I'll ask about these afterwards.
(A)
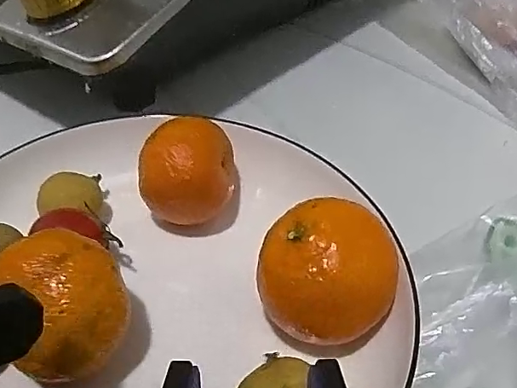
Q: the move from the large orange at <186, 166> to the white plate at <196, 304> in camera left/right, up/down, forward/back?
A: right: 0.004 m, down: 0.048 m, back: 0.000 m
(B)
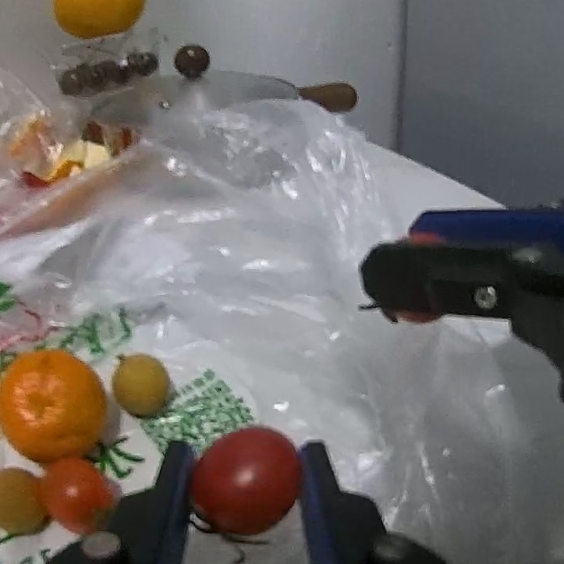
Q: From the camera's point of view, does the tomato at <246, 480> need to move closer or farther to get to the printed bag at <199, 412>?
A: farther
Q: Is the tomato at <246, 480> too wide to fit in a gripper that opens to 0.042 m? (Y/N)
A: N
